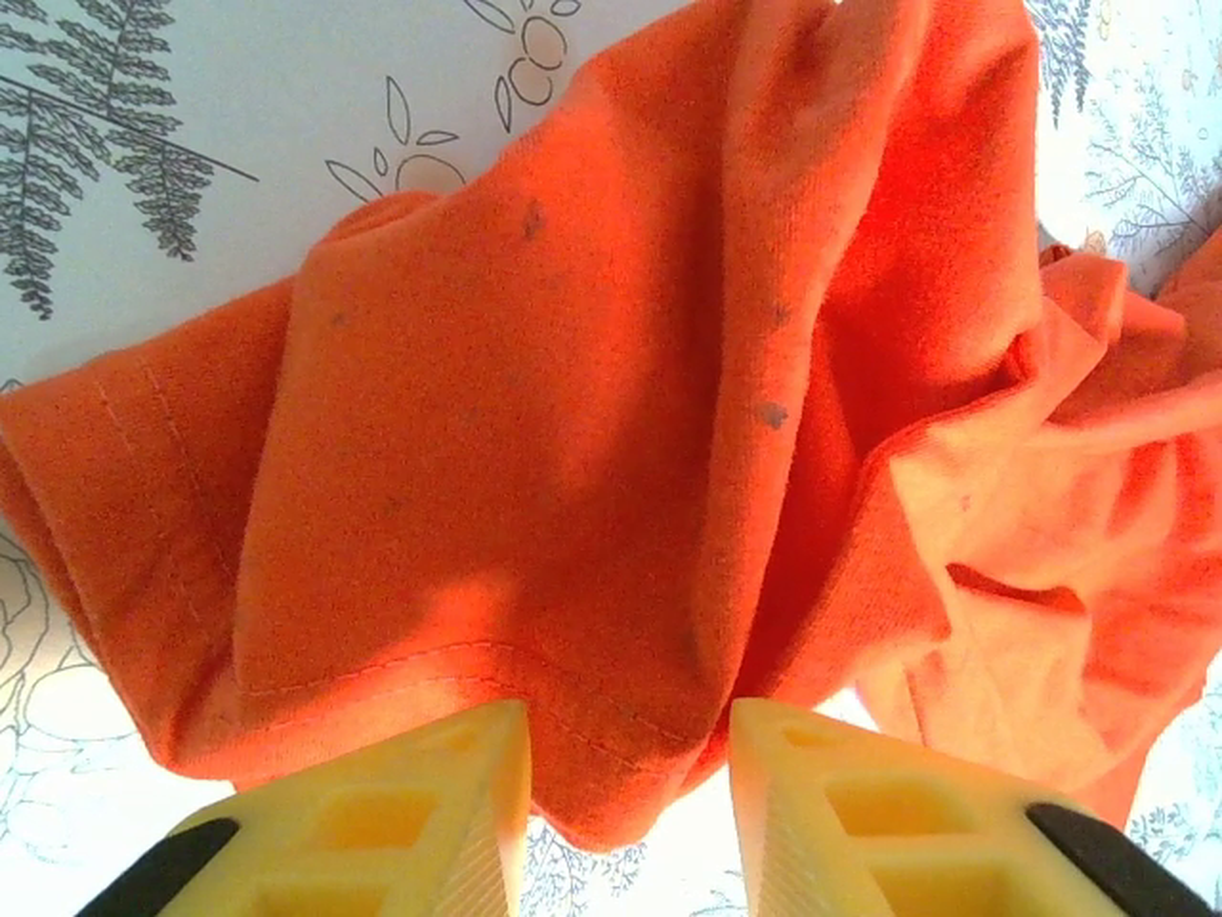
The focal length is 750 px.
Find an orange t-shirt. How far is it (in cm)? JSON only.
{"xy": [573, 383], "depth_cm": 10.2}
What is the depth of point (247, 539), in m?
0.10
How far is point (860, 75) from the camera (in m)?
0.10
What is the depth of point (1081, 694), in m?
0.26
